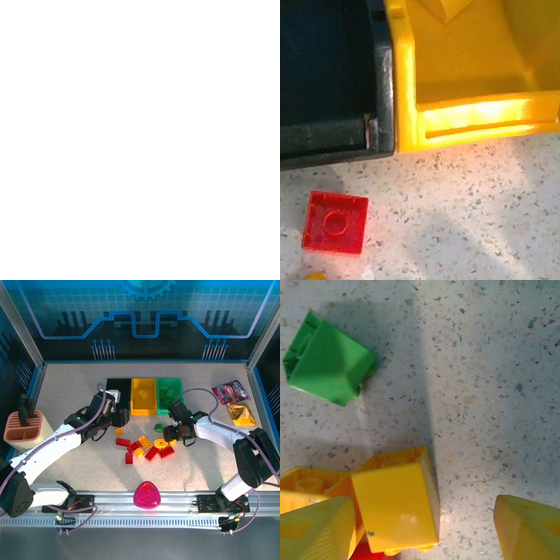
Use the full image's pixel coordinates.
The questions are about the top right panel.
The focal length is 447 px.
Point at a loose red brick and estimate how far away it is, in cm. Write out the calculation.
Position in the image: (334, 223)
Endpoints: (305, 219), (365, 227)
Span in the image = √((365 - 305)² + (227 - 219)²) = 61 px
True span ≈ 3.2 cm
Depth = focal length × true span / span in the image = 447 × 3.2 / 61 = 23.4 cm
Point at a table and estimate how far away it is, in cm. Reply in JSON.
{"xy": [461, 177], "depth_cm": 29.2}
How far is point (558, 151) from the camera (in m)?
0.316
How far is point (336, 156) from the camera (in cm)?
24.3
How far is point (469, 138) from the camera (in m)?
0.267
